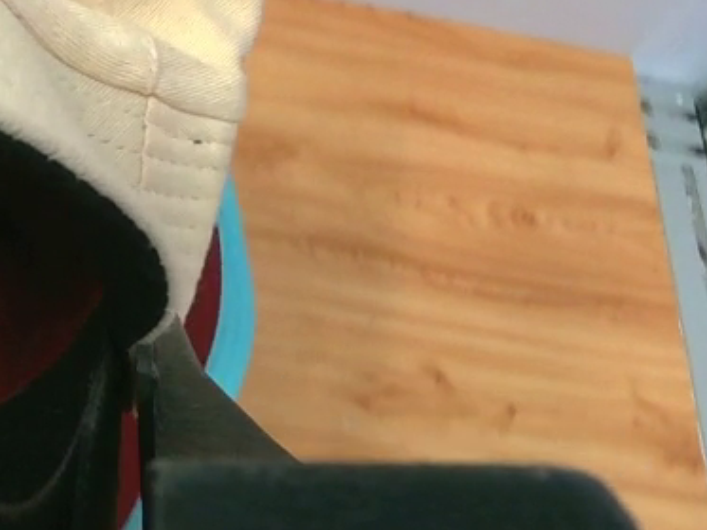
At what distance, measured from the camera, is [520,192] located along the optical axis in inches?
20.49

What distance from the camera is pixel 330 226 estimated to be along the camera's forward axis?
468 millimetres

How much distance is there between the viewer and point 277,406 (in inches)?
16.12

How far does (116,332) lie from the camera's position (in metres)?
0.120

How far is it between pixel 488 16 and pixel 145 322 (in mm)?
501

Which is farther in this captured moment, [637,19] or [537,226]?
[637,19]

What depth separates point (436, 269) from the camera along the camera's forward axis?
18.72 inches

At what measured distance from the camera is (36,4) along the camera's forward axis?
0.352ft

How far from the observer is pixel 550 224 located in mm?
515

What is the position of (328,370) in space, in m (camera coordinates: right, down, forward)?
(-0.014, 0.053, 0.427)

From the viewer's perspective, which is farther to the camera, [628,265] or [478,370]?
[628,265]

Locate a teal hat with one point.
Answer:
(232, 315)

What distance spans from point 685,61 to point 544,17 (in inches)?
4.21

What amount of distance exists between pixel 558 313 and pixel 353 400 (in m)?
0.133

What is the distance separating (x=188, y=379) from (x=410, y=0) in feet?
1.645

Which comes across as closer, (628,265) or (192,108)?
(192,108)

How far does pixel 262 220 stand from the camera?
457 mm

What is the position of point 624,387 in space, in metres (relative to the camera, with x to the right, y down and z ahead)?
(0.138, 0.063, 0.476)
